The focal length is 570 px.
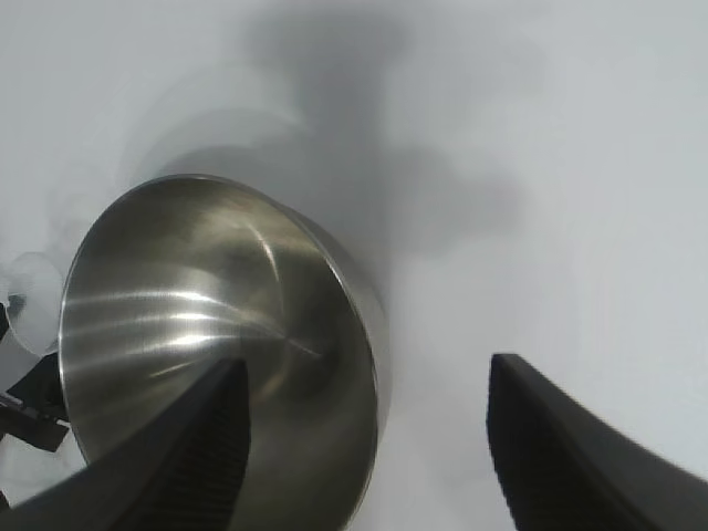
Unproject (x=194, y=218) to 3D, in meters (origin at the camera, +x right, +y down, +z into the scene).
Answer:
(-0.088, -0.019, 0.306)

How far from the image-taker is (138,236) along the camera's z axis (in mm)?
293

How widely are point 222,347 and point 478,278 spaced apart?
153 millimetres

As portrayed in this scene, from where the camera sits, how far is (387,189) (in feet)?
1.036

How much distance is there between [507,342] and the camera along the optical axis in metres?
0.294

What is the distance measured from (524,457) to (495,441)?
1.7 centimetres

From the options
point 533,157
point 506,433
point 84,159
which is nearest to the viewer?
point 506,433

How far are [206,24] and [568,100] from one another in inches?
8.78

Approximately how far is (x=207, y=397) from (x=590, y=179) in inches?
9.32

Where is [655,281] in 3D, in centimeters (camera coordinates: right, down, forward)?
(14.0, 1.3, 26.9)

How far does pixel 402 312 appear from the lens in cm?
31.3

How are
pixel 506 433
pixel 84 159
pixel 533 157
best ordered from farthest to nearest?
pixel 84 159
pixel 533 157
pixel 506 433

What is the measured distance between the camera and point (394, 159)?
0.314 m

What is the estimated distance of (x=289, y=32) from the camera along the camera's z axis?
337 mm

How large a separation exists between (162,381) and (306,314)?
8.8cm

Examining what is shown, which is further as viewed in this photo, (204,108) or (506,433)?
(204,108)

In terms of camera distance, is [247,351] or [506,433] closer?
[506,433]

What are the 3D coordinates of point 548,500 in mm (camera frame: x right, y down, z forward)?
(30, 39, 90)

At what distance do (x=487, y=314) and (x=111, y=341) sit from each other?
198mm

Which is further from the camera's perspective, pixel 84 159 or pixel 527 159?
pixel 84 159

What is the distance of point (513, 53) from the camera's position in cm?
29.2

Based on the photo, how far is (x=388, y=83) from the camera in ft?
1.035

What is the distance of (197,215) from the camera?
0.305 metres
